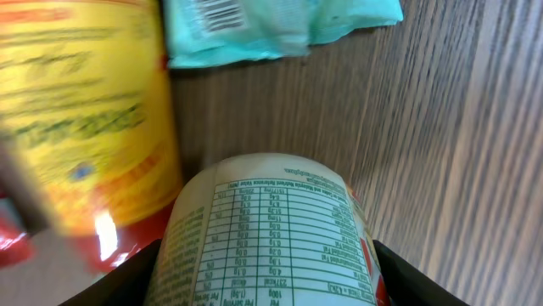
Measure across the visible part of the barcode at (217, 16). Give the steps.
Real span ≈ 1.5 cm
Opposite edges: (201, 16), (243, 16)
Apparent span = 243 - 201 = 42 px
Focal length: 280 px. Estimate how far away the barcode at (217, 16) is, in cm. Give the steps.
Depth = focal length · real span / apparent span = 280 · 1.5 / 42 = 10.0 cm
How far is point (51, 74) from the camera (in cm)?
7.9
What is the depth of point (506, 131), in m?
0.108
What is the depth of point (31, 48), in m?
0.076
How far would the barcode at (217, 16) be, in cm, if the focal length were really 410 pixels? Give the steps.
Depth = focal length · real span / apparent span = 410 · 1.5 / 42 = 14.6 cm
